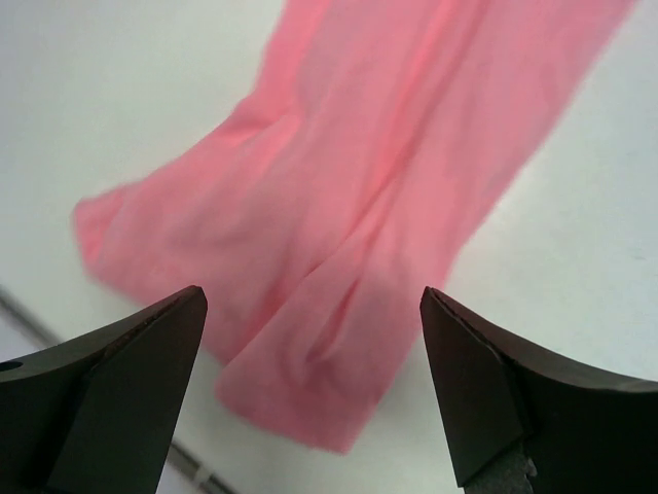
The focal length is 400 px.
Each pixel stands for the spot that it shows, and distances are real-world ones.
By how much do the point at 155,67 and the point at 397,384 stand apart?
206 millimetres

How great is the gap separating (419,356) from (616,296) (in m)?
0.105

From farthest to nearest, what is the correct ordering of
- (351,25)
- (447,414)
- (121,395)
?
(351,25) → (447,414) → (121,395)

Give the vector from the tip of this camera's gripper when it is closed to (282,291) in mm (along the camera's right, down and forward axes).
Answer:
(-18, 3, 60)

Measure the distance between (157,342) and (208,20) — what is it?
0.539 ft

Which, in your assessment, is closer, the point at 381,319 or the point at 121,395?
the point at 121,395

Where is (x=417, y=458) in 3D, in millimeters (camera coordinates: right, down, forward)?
(49, 113, 221)

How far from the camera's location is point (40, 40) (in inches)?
7.91

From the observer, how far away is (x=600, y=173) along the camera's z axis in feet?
0.642

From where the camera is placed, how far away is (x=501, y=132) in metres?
0.194

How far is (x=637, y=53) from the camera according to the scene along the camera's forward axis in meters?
0.187

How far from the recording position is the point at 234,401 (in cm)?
21.9

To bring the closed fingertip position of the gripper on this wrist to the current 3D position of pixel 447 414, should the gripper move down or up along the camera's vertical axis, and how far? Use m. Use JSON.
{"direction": "down", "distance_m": 0.031}

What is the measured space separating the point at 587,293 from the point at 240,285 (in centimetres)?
18.0

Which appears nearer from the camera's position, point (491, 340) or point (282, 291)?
point (491, 340)

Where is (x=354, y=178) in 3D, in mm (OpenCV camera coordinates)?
(12, -38, 203)

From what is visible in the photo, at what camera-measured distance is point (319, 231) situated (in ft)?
0.678

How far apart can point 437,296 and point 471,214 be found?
0.083 meters

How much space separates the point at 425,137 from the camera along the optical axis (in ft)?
0.650

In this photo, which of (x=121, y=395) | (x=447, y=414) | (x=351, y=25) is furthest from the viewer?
(x=351, y=25)

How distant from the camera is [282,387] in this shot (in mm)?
216

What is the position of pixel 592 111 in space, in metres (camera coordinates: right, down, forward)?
(0.127, -0.068, 0.192)

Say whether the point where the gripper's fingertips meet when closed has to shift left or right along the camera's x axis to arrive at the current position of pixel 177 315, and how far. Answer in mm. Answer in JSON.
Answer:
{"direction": "left", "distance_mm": 40}

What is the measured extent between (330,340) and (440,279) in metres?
0.065

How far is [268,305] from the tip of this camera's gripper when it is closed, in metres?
0.066

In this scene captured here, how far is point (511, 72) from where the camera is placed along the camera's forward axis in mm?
184
